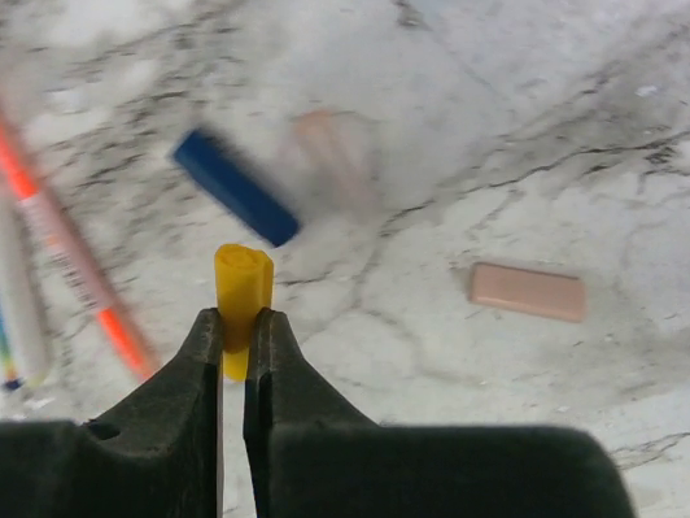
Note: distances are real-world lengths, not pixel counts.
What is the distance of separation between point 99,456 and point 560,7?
0.133 meters

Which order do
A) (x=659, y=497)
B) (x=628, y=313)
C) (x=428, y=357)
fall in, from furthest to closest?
(x=659, y=497) > (x=428, y=357) > (x=628, y=313)

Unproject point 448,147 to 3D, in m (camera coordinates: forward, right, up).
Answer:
(0.153, 0.027, 0.029)

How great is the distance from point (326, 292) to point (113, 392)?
11.4 cm

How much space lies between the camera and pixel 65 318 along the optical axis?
0.210 metres

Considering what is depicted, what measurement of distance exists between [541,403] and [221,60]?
15.4cm

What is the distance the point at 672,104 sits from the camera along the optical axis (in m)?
0.141

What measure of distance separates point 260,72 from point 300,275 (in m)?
0.067

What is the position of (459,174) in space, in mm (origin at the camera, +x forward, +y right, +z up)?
(157, 30, 23)

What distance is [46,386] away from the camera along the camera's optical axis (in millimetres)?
237

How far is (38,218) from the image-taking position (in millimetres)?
173

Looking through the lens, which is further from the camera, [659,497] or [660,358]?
[659,497]

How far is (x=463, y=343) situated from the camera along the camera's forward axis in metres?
0.192

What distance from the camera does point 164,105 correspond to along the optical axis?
154 millimetres

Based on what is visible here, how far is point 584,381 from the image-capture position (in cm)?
19.5

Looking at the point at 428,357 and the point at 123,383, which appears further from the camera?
the point at 123,383

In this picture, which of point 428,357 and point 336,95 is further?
point 428,357

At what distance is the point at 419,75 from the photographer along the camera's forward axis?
0.468 feet

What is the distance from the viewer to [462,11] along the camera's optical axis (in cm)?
13.3

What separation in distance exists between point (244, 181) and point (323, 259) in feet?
0.121

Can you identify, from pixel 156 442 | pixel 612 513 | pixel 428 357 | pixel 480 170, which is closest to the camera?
pixel 612 513

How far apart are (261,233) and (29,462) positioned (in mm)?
133

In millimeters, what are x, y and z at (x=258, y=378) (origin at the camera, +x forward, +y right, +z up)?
(96, -15, -20)
